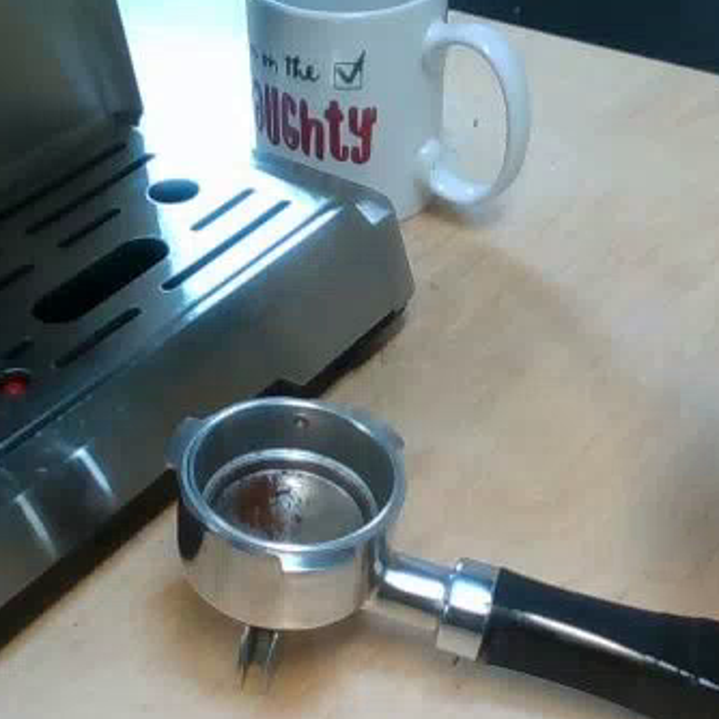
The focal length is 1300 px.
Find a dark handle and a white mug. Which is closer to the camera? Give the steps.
Dark handle: pixel (681, 672), depth ≈ 33.1 cm
White mug: pixel (351, 35), depth ≈ 49.4 cm
Depths: 33.1 < 49.4
Answer: dark handle
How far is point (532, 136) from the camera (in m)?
0.61
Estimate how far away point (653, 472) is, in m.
0.43
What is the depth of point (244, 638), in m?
0.37
